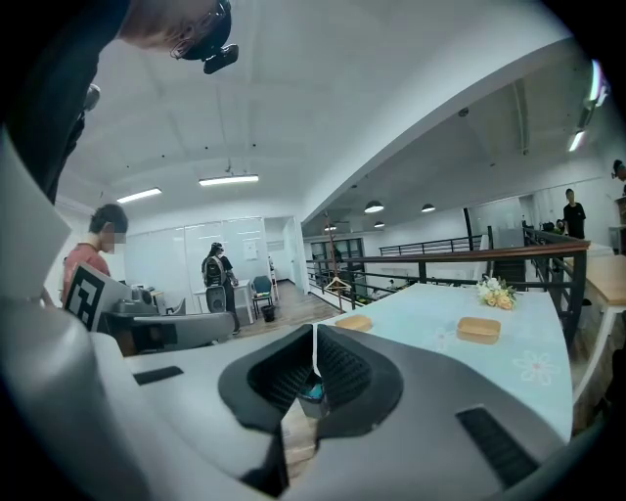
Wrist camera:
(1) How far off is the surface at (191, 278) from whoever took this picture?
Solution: 315.2 centimeters
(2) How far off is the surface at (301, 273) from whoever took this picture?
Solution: 410.7 centimeters
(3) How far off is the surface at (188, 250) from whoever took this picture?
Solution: 314.6 centimeters
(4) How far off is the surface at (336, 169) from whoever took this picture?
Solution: 211.0 centimeters
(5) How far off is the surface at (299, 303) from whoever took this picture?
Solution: 333.0 centimeters
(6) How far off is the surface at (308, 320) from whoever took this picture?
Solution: 239.7 centimeters
